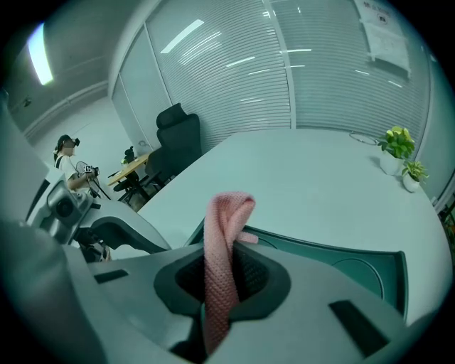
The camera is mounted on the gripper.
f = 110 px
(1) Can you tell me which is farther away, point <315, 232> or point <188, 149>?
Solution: Point <188, 149>.
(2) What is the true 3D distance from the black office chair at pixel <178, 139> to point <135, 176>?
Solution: 144.3 cm.
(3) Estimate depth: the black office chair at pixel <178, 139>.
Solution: 91.0 cm.
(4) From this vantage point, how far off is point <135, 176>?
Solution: 162.4 cm.
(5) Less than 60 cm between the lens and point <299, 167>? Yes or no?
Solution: Yes.
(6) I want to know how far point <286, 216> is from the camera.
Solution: 17.3 cm.
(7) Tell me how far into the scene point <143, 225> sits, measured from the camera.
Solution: 9.4 cm.
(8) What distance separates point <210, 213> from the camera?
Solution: 8.9 cm.
